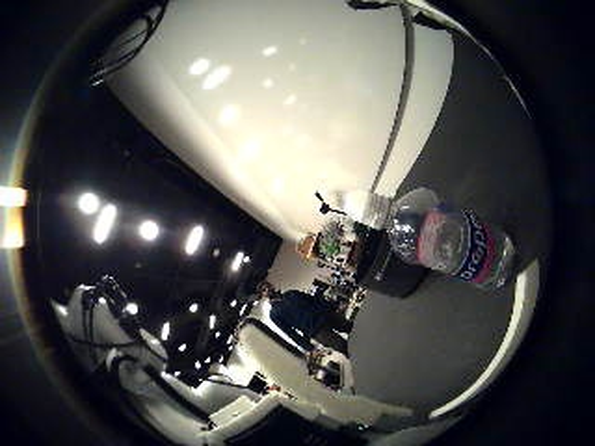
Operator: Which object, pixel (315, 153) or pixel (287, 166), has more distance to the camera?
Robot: Pixel (287, 166)
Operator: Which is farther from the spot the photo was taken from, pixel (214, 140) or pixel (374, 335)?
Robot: Pixel (214, 140)
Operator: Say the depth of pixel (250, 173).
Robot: Approx. 60.0 inches
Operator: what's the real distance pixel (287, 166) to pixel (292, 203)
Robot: Approx. 30.8 inches
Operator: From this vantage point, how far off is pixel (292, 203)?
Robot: Approx. 72.3 inches
